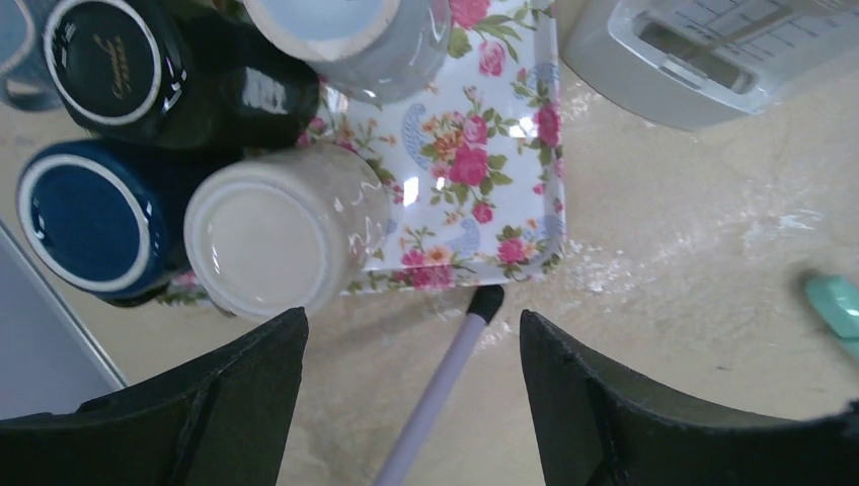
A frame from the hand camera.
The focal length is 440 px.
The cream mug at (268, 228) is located 9.6 cm from the end effector's fingertips.
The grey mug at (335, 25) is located 11.6 cm from the end effector's fingertips.
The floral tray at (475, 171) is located 14.4 cm from the end effector's fingertips.
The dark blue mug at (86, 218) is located 18.5 cm from the end effector's fingertips.
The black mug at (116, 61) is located 14.8 cm from the end effector's fingertips.
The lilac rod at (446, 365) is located 11.8 cm from the end effector's fingertips.
